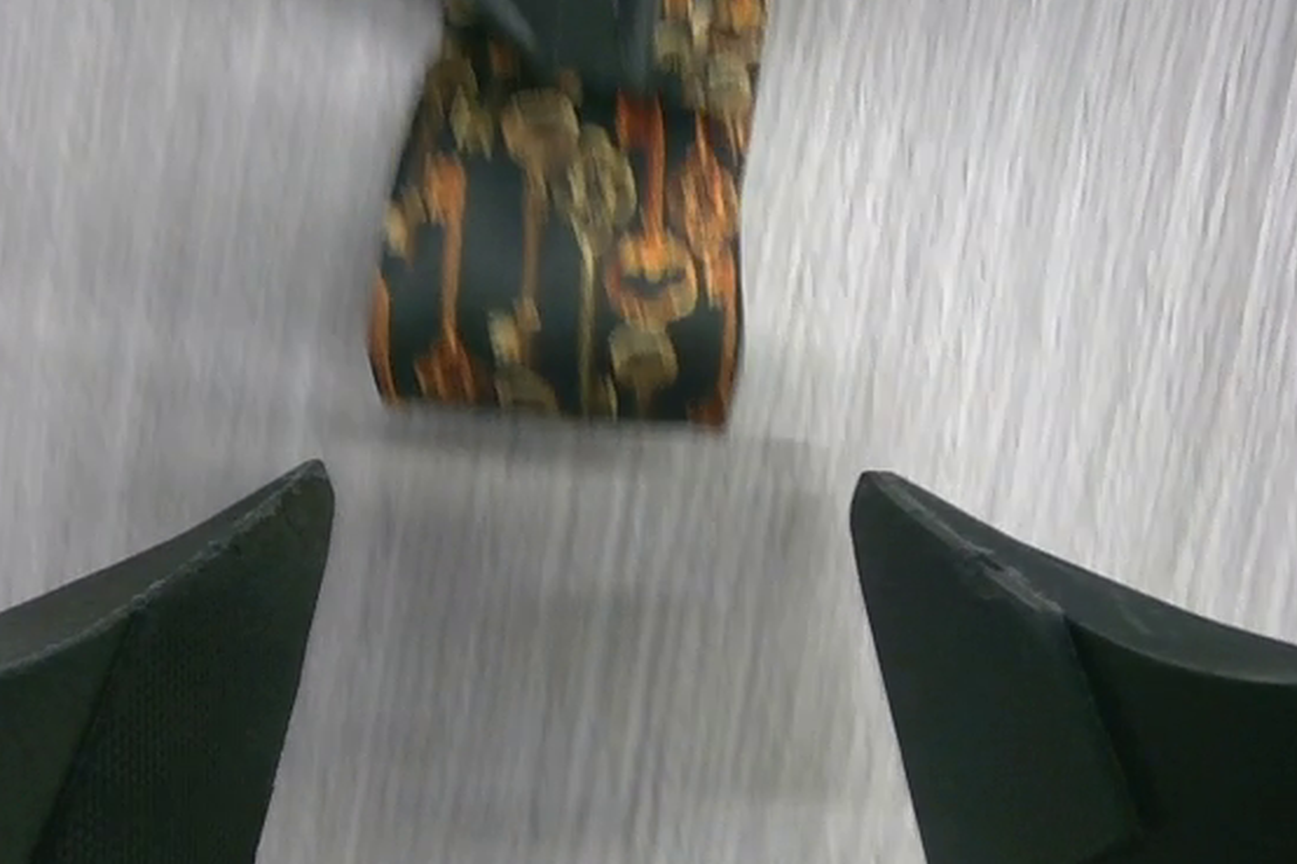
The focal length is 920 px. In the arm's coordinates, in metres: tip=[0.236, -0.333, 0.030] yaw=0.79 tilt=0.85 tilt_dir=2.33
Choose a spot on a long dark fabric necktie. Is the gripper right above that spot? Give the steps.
Long dark fabric necktie: pixel (560, 268)
Where the gripper would land: (599, 476)
Gap right in the picture ≈ -0.007 m
Gap up in the picture ≈ 0.035 m
Picture right, in the arm's axes = (cos(yaw), sin(yaw)) = (cos(0.79), sin(0.79)) = (0.704, 0.710)
Picture up, in the arm's axes = (-sin(yaw), cos(yaw)) = (-0.710, 0.704)
Move = gap right × picture right + gap up × picture up = -0.007 × (0.704, 0.710) + 0.035 × (-0.710, 0.704) = (-0.030, 0.020) m
Target = tip + move = (0.236, -0.333) + (-0.030, 0.020) = (0.206, -0.313) m
Length of the move = √((-0.030)² + 0.020²) = 0.036 m
Lined up (within 0.02 m)? 0.036 ≥ 0.02, so no
